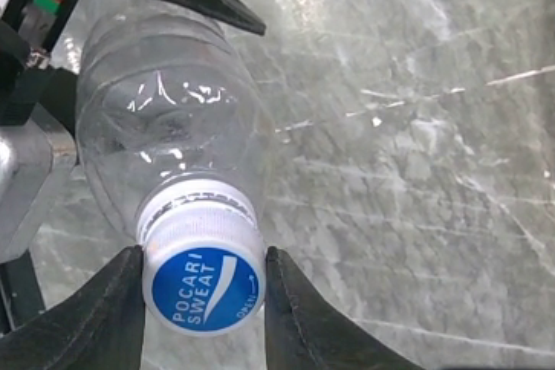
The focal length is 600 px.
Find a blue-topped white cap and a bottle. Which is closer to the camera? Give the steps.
Blue-topped white cap: at (202, 242), depth ≈ 13.4 cm
Bottle: at (175, 130), depth ≈ 17.0 cm
Depths: 13.4 < 17.0
Closer to the camera: blue-topped white cap
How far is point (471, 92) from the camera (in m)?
0.398
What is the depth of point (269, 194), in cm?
41.3
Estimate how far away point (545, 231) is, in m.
0.412
